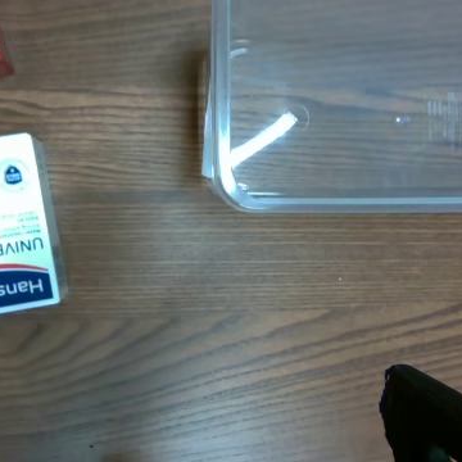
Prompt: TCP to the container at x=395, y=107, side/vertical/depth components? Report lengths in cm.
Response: Should be 16.0 centimeters to the right, 2.0 centimeters up and 25.0 centimeters forward.

